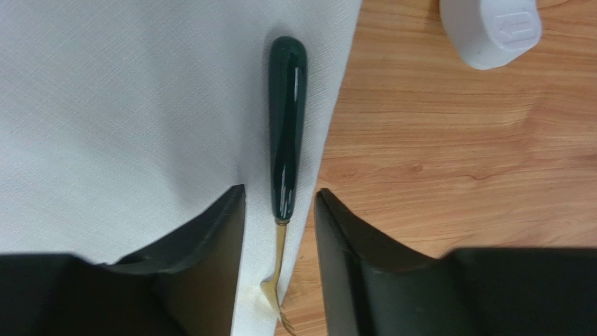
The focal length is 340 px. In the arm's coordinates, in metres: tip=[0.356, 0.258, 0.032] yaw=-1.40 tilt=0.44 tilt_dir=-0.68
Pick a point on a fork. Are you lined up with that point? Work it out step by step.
Fork: pixel (287, 135)
Where the gripper would land: (277, 187)
Error right in the picture ≈ 0.004 m
Error up in the picture ≈ 0.028 m
Picture right, in the arm's axes = (cos(yaw), sin(yaw)) = (cos(-1.40), sin(-1.40)) = (0.170, -0.985)
Picture up, in the arm's axes = (-sin(yaw), cos(yaw)) = (0.985, 0.170)
Move = error right · picture right + error up · picture up = 0.004 · (0.170, -0.985) + 0.028 · (0.985, 0.170) = (0.028, 0.001) m
Goal = tip + move = (0.356, 0.258) + (0.028, 0.001) = (0.384, 0.259) m
Distance to move = √(0.028² + 0.001²) = 0.028 m
Lined up (within 0.02 m)? 0.028 ≥ 0.02, so no
